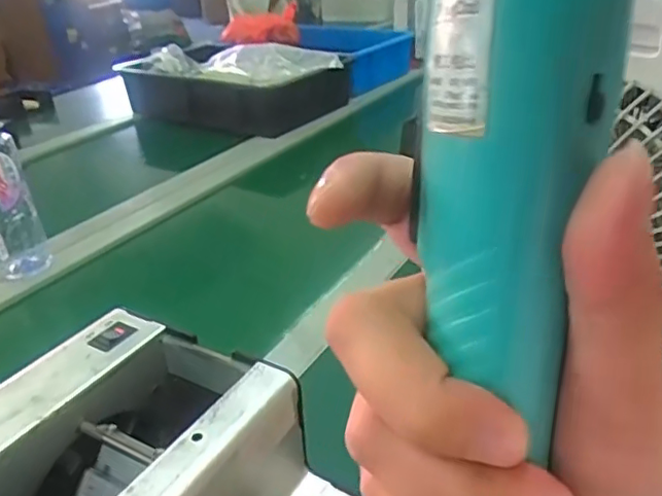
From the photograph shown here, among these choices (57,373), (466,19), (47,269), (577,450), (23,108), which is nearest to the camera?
(466,19)

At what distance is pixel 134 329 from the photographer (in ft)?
1.066

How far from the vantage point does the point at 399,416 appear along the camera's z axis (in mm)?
130

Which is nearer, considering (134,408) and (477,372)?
(477,372)

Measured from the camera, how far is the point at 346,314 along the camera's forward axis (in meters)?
0.143

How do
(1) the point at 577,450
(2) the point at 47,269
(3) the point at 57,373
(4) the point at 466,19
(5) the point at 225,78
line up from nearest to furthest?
(4) the point at 466,19 → (1) the point at 577,450 → (3) the point at 57,373 → (2) the point at 47,269 → (5) the point at 225,78

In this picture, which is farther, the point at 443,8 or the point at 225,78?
the point at 225,78

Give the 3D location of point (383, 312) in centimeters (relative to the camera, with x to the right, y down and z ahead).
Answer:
(1.2, 1.5, 14.1)

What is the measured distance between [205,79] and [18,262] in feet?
1.695

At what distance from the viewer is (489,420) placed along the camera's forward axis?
127mm

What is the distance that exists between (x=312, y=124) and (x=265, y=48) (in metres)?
0.200

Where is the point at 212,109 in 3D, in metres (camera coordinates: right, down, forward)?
(-0.209, -0.245, 1.077)

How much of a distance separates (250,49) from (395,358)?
1.105 meters

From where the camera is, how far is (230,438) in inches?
10.09

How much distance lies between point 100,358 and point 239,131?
2.732 feet

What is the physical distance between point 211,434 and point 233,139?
2.930 feet

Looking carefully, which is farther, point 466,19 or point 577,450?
point 577,450

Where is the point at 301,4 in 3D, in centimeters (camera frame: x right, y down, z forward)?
(-12.0, -98.8, 245.9)

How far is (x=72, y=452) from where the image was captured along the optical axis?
29.7 centimetres

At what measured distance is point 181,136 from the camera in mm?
1119

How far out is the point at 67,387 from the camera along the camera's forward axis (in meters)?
0.286

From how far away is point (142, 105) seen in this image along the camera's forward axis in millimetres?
1213

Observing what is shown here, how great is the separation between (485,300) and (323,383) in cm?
41.8
